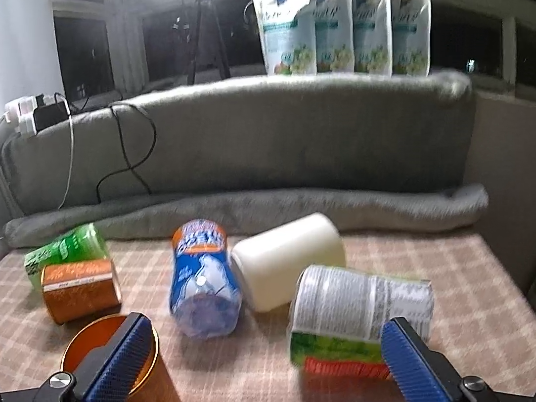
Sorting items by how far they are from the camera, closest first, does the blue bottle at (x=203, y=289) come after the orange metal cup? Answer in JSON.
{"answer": "yes"}
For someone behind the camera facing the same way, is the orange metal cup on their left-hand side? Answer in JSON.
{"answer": "yes"}
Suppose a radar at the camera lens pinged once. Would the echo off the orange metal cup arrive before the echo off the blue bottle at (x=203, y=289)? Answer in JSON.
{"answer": "yes"}
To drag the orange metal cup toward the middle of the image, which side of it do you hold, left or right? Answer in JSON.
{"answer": "right"}
